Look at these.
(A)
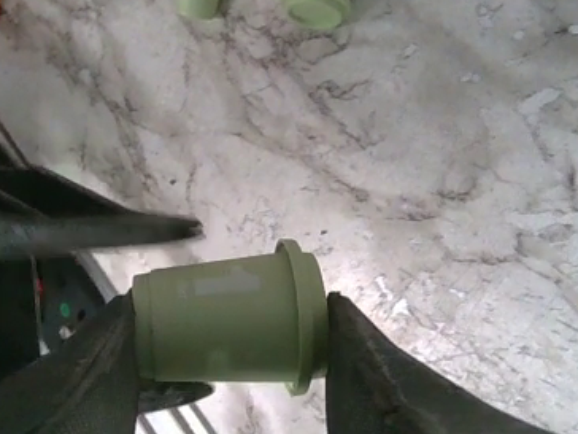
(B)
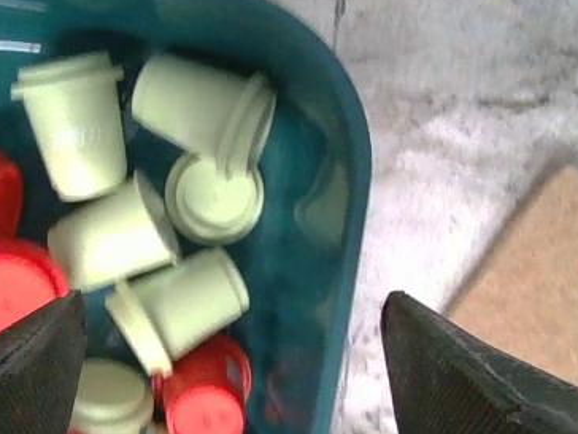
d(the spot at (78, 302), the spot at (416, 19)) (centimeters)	17.2
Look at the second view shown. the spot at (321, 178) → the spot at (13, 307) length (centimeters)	10.3
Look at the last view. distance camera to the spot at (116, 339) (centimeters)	22.9
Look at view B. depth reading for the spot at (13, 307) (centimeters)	18.2
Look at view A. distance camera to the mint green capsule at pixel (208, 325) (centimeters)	13.3
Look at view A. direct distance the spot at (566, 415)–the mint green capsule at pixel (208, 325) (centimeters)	20.8
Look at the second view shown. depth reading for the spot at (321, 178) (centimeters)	20.0
